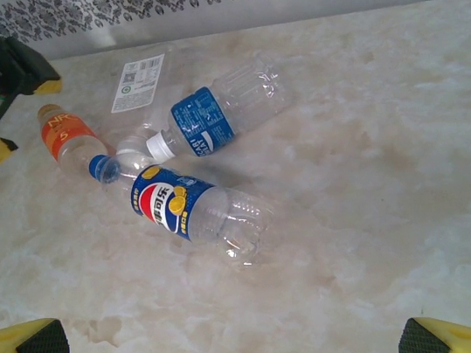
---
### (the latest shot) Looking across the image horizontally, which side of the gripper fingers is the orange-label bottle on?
left

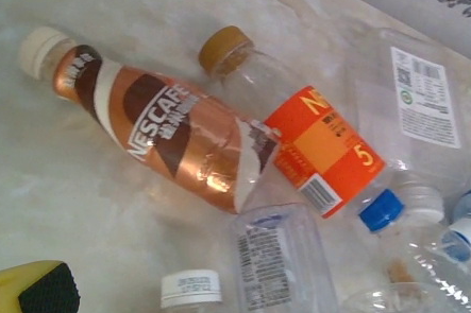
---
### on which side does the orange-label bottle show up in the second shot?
right

